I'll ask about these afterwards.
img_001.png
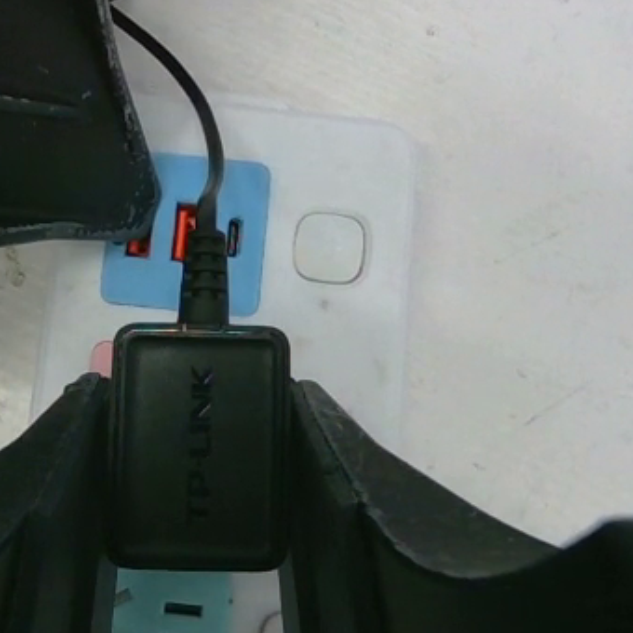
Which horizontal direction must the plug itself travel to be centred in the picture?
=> Right.
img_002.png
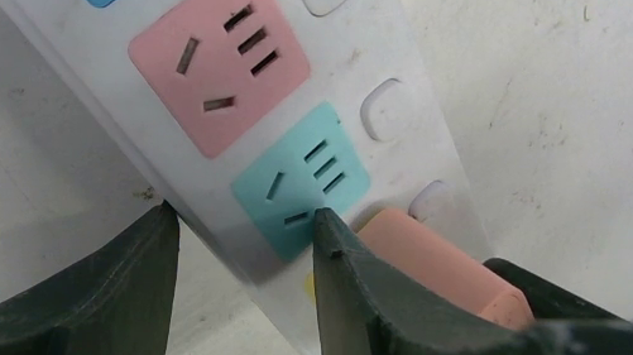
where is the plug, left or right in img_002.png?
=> Right.
